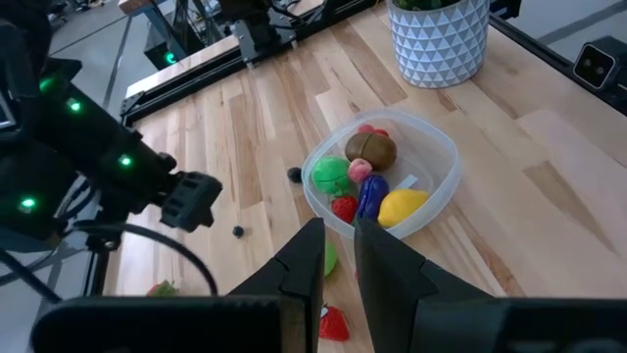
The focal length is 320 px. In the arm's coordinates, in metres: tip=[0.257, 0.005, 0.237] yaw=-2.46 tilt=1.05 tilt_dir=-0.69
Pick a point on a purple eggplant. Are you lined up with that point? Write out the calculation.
Purple eggplant: pixel (375, 187)
Where the gripper would land, going straight down: below the image
Error right in the image ≈ -0.011 m
Error up in the image ≈ 0.167 m
Image right, in the arm's axes = (cos(yaw), sin(yaw)) = (cos(-2.46), sin(-2.46)) = (-0.777, -0.630)
Image up, in the arm's axes = (-sin(yaw), cos(yaw)) = (0.630, -0.777)
Move = error right × image right + error up × image up = -0.011 × (-0.777, -0.630) + 0.167 × (0.630, -0.777) = (0.114, -0.123) m
Goal = tip + move = (0.257, 0.005) + (0.114, -0.123) = (0.371, -0.118) m
Distance to move = √(0.114² + (-0.123)²) = 0.168 m
Lined up (within 0.02 m)? 0.168 ≥ 0.02, so no
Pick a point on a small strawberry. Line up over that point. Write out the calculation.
Small strawberry: pixel (334, 331)
Where the gripper would land, going straight down: below the image
Error right in the image ≈ -0.075 m
Error up in the image ≈ 0.023 m
Image right, in the arm's axes = (cos(yaw), sin(yaw)) = (cos(-2.46), sin(-2.46)) = (-0.777, -0.630)
Image up, in the arm's axes = (-sin(yaw), cos(yaw)) = (0.630, -0.777)
Move = error right × image right + error up × image up = -0.075 × (-0.777, -0.630) + 0.023 × (0.630, -0.777) = (0.073, 0.029) m
Goal = tip + move = (0.257, 0.005) + (0.073, 0.029) = (0.330, 0.034) m
Distance to move = √(0.073² + 0.029²) = 0.079 m
Lined up before moving (within 0.02 m)? 0.079 ≥ 0.02, so no
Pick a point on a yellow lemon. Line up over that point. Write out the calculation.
Yellow lemon: pixel (404, 200)
Where the gripper would land, going straight down: below the image
Error right in the image ≈ 0.017 m
Error up in the image ≈ 0.135 m
Image right, in the arm's axes = (cos(yaw), sin(yaw)) = (cos(-2.46), sin(-2.46)) = (-0.777, -0.630)
Image up, in the arm's axes = (-sin(yaw), cos(yaw)) = (0.630, -0.777)
Move = error right × image right + error up × image up = 0.017 × (-0.777, -0.630) + 0.135 × (0.630, -0.777) = (0.072, -0.116) m
Goal = tip + move = (0.257, 0.005) + (0.072, -0.116) = (0.329, -0.111) m
Distance to move = √(0.072² + (-0.116)²) = 0.137 m
Lined up before moving (within 0.02 m)? 0.137 ≥ 0.02, so no
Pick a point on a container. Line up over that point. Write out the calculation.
Container: pixel (427, 158)
Where the gripper would land, going straight down: below the image
Error right in the image ≈ 0.057 m
Error up in the image ≈ 0.227 m
Image right, in the arm's axes = (cos(yaw), sin(yaw)) = (cos(-2.46), sin(-2.46)) = (-0.777, -0.630)
Image up, in the arm's axes = (-sin(yaw), cos(yaw)) = (0.630, -0.777)
Move = error right × image right + error up × image up = 0.057 × (-0.777, -0.630) + 0.227 × (0.630, -0.777) = (0.099, -0.212) m
Goal = tip + move = (0.257, 0.005) + (0.099, -0.212) = (0.356, -0.207) m
Distance to move = √(0.099² + (-0.212)²) = 0.234 m
Lined up before moving (within 0.02 m)? 0.234 ≥ 0.02, so no
